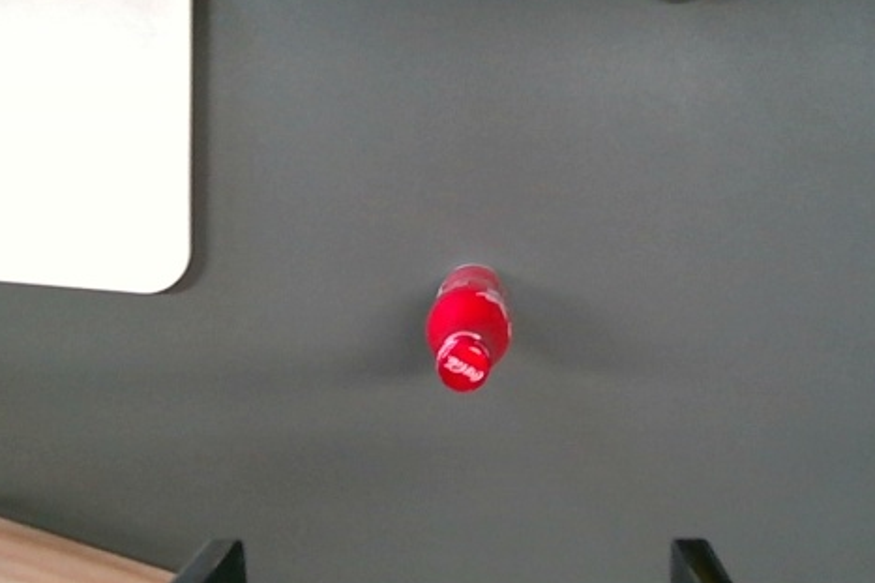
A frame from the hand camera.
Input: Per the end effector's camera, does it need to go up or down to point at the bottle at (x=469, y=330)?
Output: up
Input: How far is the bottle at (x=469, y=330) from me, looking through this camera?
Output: around 376 mm
